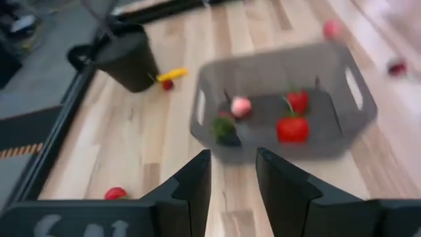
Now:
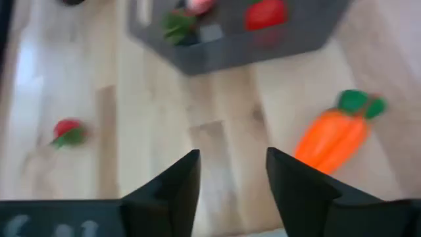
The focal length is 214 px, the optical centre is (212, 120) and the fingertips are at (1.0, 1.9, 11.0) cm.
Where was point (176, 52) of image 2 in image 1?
[217, 147]
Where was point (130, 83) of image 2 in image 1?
[173, 163]
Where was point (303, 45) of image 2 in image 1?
[322, 154]
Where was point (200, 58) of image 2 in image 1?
[238, 155]
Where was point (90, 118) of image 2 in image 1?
[135, 189]
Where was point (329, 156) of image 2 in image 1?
out of view
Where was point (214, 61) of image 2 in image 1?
[248, 158]
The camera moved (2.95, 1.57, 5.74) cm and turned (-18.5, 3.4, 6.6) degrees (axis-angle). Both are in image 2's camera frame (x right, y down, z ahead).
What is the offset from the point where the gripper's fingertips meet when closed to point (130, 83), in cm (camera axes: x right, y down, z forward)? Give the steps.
Match in image 1: (173, 163)
Lens distortion: small
Without the rotation = (173, 163) rotated by (18.5, -3.4, -6.6) degrees = (162, 98)
Disparity in x = 162 − 130 = 32 px
Pixels from centre = 162 − 212 = -50 px
Depth = (focal length × move right − pixels from centre × move ahead) ÷ disparity = (214 × 2.95 − (-50) × 5.74) ÷ 32 = (631.3 − (-287)) ÷ 32 = 918.3 ÷ 32 = 28.7 cm
Right of the camera ≈ -11.1 cm
Down from the camera ≈ -5.1 cm
Offset = (right, down, depth) − fingertips = (-11.1, -5.1, 28.7) − (1.0, 1.9, 11.0) = (-12.1, -7.0, 17.7) cm
Between the fingers? no
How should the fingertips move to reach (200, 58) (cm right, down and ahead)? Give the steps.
Match in image 1: (238, 155)
Lens distortion: small
Without the rotation = (238, 155) rotated by (18.5, -3.4, -6.6) degrees = (225, 83)
Disparity in x = 225 − 200 = 25 px
Pixels from centre = 225 − 212 = 13 px
Depth = (focal length × move right − pixels from centre × move ahead) ÷ disparity = (214 × 2.95 − 13 × 5.74) ÷ 25 = (631.3 − 74.62) ÷ 25 = 556.68 ÷ 25 = 22.3 cm
Right of the camera = (x − centre x) × depth ÷ focal length = (200 − 212) × 22.3 ÷ 214 = -1.3 cm
Down from the camera = (y − centre y) × depth ÷ focal length = (58 − 120) × 22.3 ÷ 214 = -6.5 cm
Offset = (right, down, depth) − fingertips = (-1.3, -6.5, 22.3) − (1.0, 1.9, 11.0) = (-2.3, -8.4, 11.3) cm
Between the fingers? no
